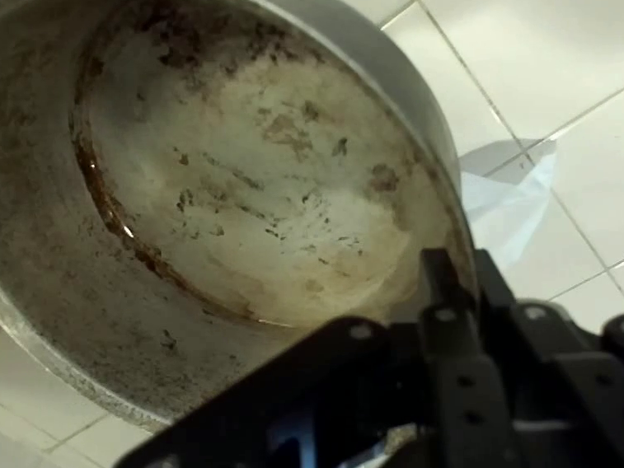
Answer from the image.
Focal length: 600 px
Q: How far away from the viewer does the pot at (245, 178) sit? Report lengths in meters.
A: 0.210
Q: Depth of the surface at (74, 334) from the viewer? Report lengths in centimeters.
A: 20.7
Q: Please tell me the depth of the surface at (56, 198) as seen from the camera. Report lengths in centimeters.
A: 20.9
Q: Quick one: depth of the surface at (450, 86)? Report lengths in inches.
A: 13.1
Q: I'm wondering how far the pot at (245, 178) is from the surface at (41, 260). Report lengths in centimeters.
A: 7.2
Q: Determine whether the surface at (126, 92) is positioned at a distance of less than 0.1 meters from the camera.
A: No.
